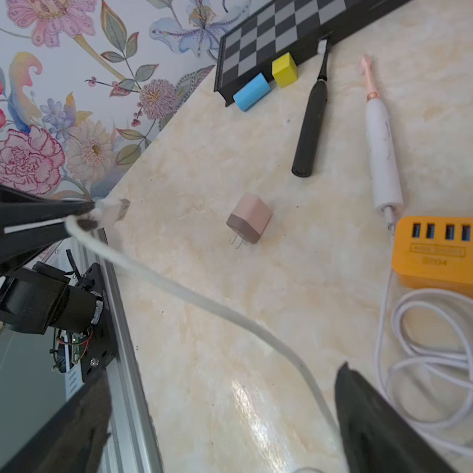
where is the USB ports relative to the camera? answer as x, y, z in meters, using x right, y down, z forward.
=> [0.166, 0.008, 0.232]
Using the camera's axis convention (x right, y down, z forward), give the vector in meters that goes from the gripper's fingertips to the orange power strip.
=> [0.168, -0.024, 0.122]
